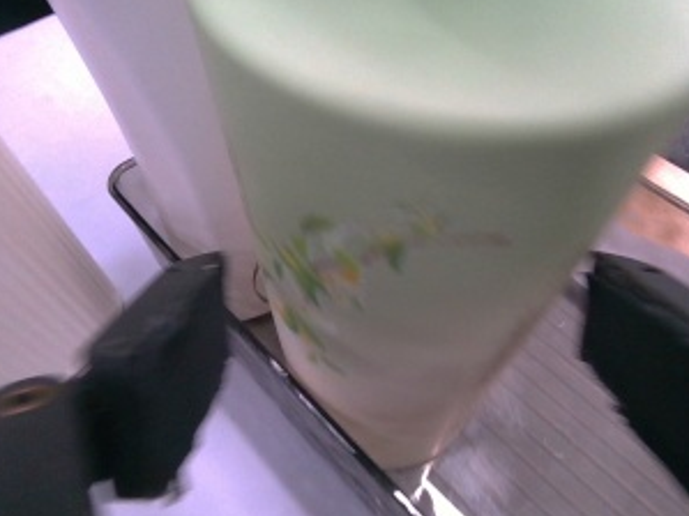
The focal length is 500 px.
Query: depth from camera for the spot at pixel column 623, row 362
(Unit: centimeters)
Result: Roughly 8.2 centimeters
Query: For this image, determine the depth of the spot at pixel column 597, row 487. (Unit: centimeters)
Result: Roughly 19.9 centimeters
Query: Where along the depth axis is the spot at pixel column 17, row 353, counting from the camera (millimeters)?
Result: Roughly 196 millimeters
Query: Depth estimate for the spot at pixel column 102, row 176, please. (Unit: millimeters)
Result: Roughly 294 millimeters
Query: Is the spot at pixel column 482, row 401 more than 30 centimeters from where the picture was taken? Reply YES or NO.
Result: NO
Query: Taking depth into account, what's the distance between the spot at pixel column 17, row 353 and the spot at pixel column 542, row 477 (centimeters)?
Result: Roughly 21.3 centimeters
